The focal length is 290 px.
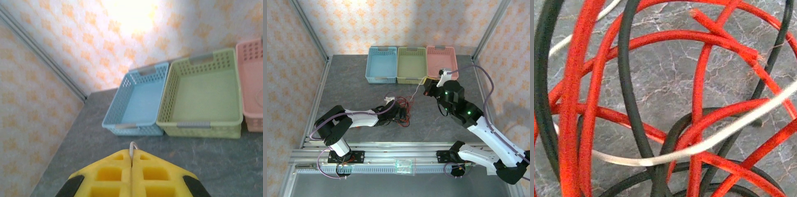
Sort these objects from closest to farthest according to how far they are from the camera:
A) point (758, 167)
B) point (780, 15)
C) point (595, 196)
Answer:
1. point (595, 196)
2. point (758, 167)
3. point (780, 15)

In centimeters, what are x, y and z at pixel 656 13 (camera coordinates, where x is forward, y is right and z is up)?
(12.4, -0.4, 3.6)

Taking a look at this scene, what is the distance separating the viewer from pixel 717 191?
0.105 m

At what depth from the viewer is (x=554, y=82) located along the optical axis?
107 millimetres

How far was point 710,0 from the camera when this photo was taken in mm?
126

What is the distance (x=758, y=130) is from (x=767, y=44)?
42 millimetres

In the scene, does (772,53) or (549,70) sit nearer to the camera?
(549,70)

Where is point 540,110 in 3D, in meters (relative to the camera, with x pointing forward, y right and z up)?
(0.067, -0.029, -0.003)

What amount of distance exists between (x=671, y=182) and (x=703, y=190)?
0.041 ft

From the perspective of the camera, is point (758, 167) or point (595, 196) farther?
point (758, 167)

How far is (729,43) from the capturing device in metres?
0.122

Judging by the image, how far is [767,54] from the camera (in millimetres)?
136

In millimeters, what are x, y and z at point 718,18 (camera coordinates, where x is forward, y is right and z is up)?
(122, 22, 33)

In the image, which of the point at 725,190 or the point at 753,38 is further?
the point at 753,38

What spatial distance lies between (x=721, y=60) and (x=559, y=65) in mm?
67

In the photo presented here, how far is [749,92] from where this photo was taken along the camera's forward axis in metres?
0.129

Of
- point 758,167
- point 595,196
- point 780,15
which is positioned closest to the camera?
point 595,196

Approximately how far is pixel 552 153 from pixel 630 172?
45 millimetres

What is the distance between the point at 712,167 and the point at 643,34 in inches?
2.37

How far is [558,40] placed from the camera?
0.111 meters

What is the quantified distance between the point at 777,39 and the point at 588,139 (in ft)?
0.327

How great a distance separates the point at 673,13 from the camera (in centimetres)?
12.6

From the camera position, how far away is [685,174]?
0.113 m
